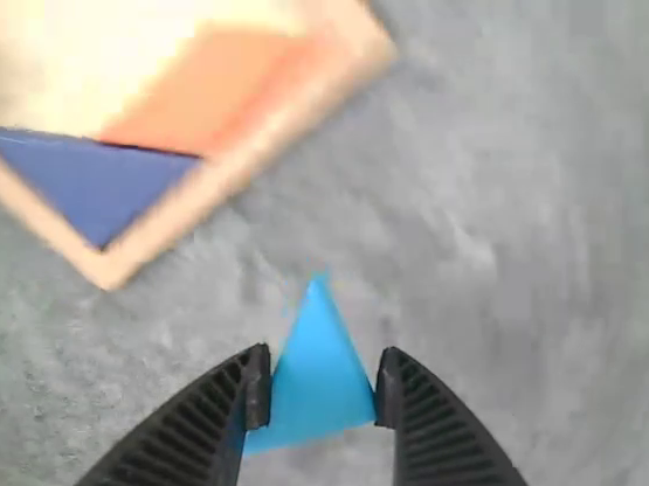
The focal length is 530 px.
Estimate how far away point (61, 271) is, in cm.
18.5
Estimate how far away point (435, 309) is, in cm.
19.3
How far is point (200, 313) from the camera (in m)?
0.19
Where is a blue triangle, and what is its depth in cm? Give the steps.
Position in the image: (97, 184)
Edge pixels: (74, 227), (89, 140)
Span in pixels = sqrt((89 - 74)^2 + (227 - 140)^2) = 88 px
Real span: about 2.9 cm
Distance = focal length * real span / span in pixels = 530 * 2.9 / 88 = 17.5 cm
